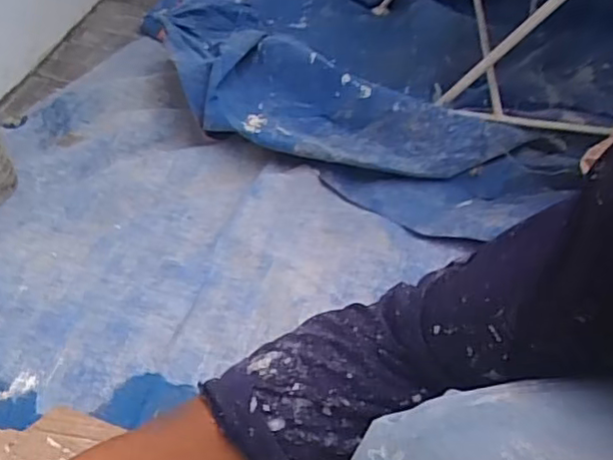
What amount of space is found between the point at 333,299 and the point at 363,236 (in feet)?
0.40

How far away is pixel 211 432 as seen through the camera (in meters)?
0.39

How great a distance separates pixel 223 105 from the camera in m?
0.88

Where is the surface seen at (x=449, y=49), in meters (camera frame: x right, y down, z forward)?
(0.227, -0.301, 1.101)

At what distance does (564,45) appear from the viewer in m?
1.16

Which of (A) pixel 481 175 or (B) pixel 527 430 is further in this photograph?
(A) pixel 481 175

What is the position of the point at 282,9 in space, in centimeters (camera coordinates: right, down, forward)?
(-5.3, -43.6, 123.9)

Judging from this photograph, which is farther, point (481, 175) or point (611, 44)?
point (611, 44)

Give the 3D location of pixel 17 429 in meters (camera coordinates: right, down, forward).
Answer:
(-0.309, 0.215, 0.616)

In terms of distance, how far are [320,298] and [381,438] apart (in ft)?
1.53

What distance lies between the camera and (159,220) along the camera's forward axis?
83.6cm

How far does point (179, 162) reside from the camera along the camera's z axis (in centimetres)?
89.7

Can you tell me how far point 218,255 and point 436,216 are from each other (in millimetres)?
302

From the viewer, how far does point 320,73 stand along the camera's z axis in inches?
36.59

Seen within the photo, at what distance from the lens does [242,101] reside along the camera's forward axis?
3.025 ft

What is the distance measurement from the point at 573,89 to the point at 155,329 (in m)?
0.79

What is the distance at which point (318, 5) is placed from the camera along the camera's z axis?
1.26 meters

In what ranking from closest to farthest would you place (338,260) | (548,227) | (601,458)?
(601,458) → (548,227) → (338,260)

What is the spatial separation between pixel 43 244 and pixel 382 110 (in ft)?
1.63

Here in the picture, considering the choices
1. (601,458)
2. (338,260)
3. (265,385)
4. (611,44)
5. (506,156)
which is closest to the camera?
(601,458)

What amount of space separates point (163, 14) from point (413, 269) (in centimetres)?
56.1

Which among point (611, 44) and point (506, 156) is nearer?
point (506, 156)

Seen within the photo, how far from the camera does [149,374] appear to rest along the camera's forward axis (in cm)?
68.1
